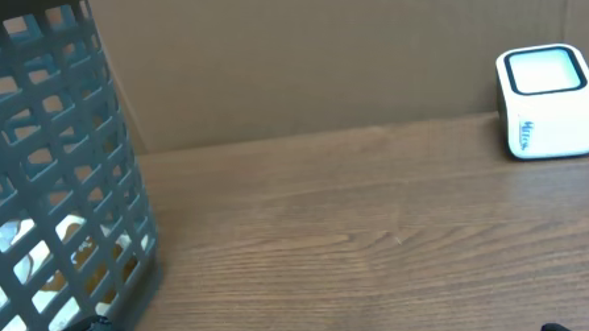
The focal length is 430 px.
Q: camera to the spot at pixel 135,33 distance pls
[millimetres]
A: Approximately 679 mm
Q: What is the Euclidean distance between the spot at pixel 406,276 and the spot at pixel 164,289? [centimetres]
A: Approximately 22.1 cm
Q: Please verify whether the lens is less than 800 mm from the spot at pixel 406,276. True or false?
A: True
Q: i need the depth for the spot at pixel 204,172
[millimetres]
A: Approximately 609 mm
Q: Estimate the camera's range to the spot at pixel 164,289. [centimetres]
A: Approximately 39.7 cm
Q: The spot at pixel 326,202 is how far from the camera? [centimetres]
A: Approximately 46.4 cm
